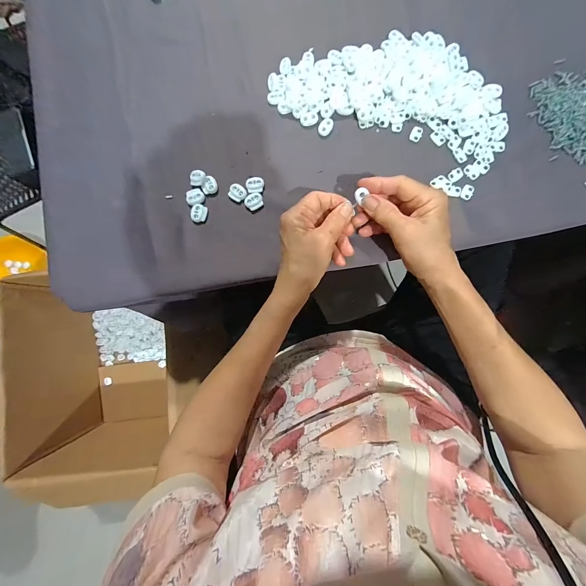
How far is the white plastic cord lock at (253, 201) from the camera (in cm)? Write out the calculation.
Endpoints: (243, 202), (263, 202)
Real size ≈ 2.4 cm
Size in the image = 263 − 243 = 20 px
Focal length ≈ 280 px
Depth = focal length × real size ÷ size in the image = 280 × 2.4 ÷ 20 = 33.6 cm
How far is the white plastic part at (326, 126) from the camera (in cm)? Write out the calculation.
Endpoints: (326, 117), (326, 136)
Real size ≈ 2.3 cm
Size in the image = 136 − 117 = 19 px
Depth = focal length × real size ÷ size in the image = 280 × 2.3 ÷ 19 = 33.9 cm
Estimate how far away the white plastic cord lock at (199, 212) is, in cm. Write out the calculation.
Endpoints: (198, 203), (198, 224)
Real size ≈ 2.5 cm
Size in the image = 224 − 203 = 21 px
Depth = focal length × real size ÷ size in the image = 280 × 2.5 ÷ 21 = 33.3 cm
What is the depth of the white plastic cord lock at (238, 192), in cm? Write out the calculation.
Endpoints: (229, 187), (245, 198)
Real size ≈ 2.3 cm
Size in the image = √((245 − 229)² + (198 − 187)²) = 19 px
Depth = focal length × real size ÷ size in the image = 280 × 2.3 ÷ 19 = 33.9 cm
